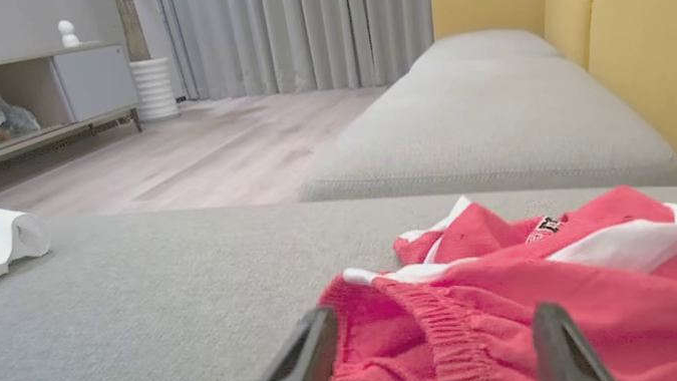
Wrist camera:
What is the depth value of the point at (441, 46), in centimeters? approx. 232.2cm
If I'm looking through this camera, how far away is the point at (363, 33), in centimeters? approx. 387.5cm
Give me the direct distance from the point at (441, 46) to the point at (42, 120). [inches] approx. 80.3in
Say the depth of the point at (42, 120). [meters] approx. 2.857m
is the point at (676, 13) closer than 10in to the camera nope
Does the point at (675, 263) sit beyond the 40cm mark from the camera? nope
